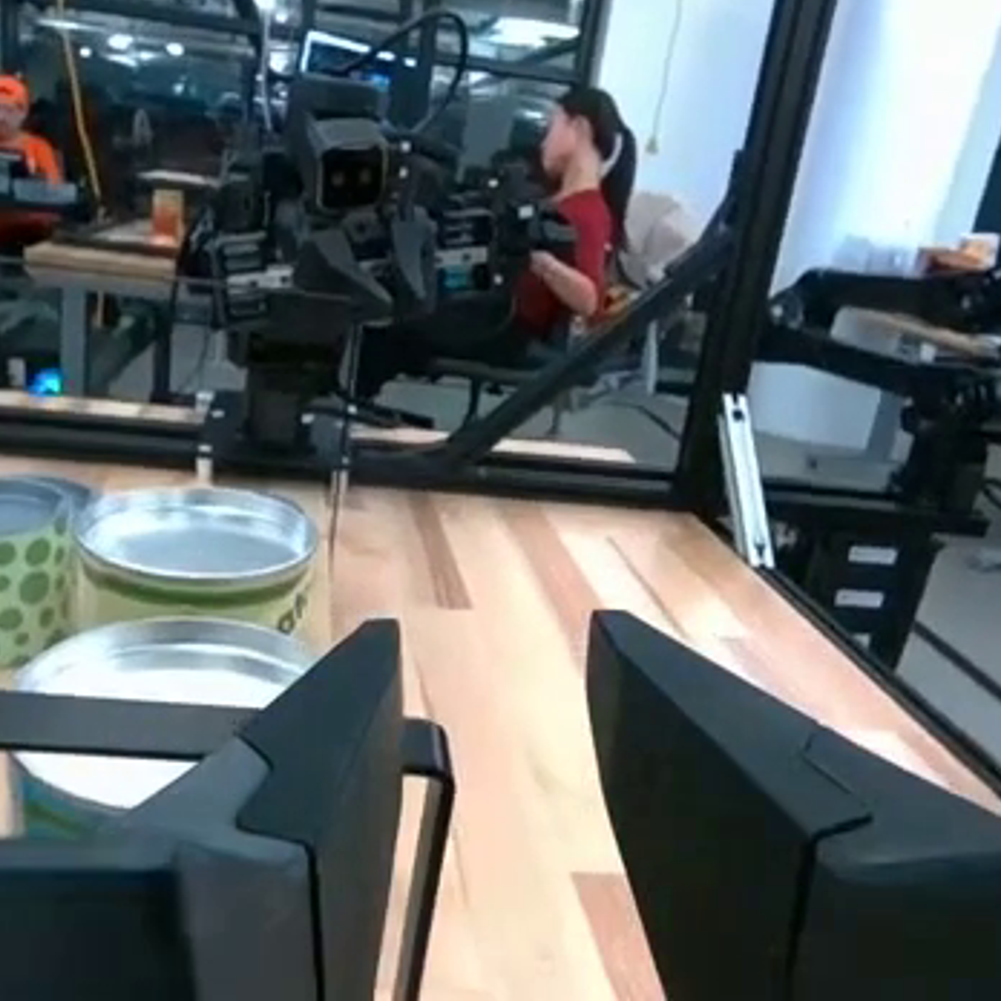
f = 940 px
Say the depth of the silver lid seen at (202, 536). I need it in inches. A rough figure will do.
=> 11 in.
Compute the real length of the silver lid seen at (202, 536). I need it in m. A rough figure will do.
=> 0.07 m.
